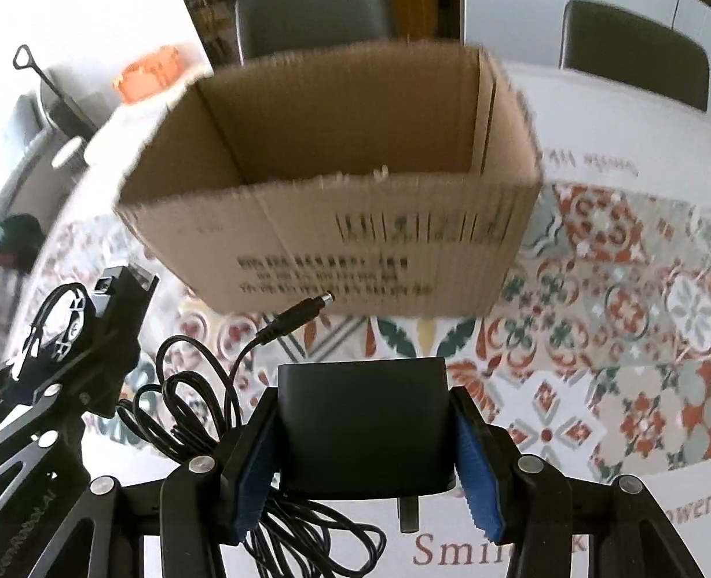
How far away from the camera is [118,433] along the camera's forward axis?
26.3cm

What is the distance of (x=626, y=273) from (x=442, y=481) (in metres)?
0.294

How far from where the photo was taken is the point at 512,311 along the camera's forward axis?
0.266 meters

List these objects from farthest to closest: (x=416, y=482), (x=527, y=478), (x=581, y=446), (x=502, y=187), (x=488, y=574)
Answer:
(x=581, y=446)
(x=488, y=574)
(x=502, y=187)
(x=416, y=482)
(x=527, y=478)

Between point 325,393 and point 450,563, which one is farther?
point 450,563

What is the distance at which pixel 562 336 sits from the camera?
0.815 ft

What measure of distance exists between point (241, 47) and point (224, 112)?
0.662 metres

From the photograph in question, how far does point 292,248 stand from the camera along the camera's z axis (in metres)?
0.199

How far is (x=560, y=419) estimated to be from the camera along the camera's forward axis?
0.718 feet

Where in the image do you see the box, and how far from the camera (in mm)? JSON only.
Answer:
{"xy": [348, 208], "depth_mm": 164}

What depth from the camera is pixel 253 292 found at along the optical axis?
258 millimetres

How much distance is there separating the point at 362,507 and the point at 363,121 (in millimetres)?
298

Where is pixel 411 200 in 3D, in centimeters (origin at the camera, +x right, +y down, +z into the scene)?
(2.5, -4.0, 15.5)

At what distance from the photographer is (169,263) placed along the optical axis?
0.736ft

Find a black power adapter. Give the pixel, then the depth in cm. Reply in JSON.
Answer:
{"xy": [363, 422], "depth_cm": 9.8}

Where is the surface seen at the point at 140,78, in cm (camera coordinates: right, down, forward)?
(-91.5, -90.5, 112.1)

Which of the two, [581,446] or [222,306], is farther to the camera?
[222,306]

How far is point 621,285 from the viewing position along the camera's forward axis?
0.849 ft

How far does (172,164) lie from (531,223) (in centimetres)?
31.1
